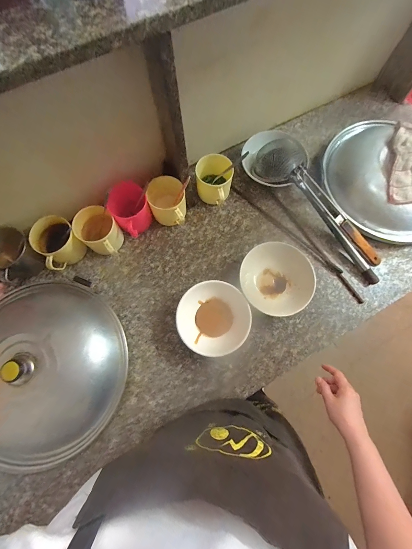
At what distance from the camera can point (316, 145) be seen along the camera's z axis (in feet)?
2.62

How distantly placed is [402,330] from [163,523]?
5.550 feet

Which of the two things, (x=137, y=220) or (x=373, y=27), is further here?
(x=373, y=27)

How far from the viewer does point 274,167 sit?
695 millimetres

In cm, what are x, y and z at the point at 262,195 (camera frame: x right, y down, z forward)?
(17.1, -23.7, 74.9)

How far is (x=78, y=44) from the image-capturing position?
27.9 centimetres

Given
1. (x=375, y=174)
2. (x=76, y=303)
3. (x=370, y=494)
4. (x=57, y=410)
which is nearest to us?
(x=370, y=494)

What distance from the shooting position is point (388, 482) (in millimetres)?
354

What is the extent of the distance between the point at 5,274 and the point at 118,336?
0.31 metres

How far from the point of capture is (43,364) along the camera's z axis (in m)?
0.53

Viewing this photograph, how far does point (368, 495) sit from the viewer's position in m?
0.36

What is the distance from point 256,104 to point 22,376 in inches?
40.29

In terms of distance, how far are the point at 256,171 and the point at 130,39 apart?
0.48 m

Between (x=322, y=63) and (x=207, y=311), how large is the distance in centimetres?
87.2

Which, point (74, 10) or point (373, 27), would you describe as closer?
point (74, 10)

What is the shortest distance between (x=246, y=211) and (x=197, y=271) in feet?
0.78

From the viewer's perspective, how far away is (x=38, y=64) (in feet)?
0.90

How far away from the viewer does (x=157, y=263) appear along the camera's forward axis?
682 millimetres

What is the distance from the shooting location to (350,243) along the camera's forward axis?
0.68 meters

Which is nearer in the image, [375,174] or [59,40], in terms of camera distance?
[59,40]

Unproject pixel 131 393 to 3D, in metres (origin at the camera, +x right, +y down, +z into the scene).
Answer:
(-0.178, 0.285, 0.594)

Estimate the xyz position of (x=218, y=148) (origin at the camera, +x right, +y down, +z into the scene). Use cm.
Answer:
(4.7, -46.3, 90.9)

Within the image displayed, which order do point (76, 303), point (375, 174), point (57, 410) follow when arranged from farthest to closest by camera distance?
point (375, 174)
point (76, 303)
point (57, 410)
